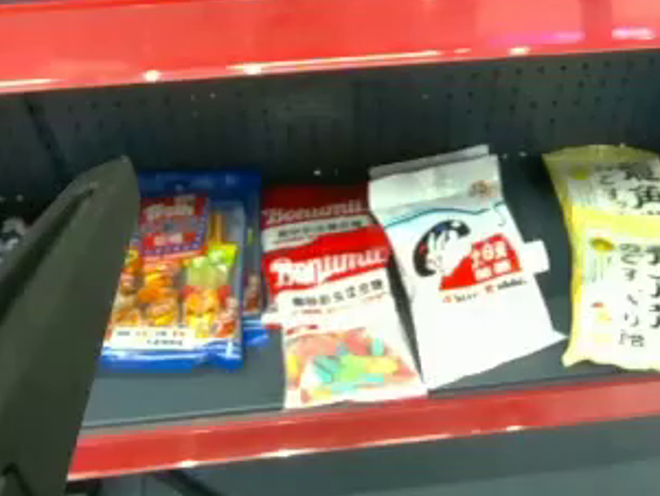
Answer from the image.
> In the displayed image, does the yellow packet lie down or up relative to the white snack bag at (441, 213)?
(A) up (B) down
B
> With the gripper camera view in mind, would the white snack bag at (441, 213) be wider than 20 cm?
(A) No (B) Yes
A
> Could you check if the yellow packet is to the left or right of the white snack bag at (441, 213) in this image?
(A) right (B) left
A
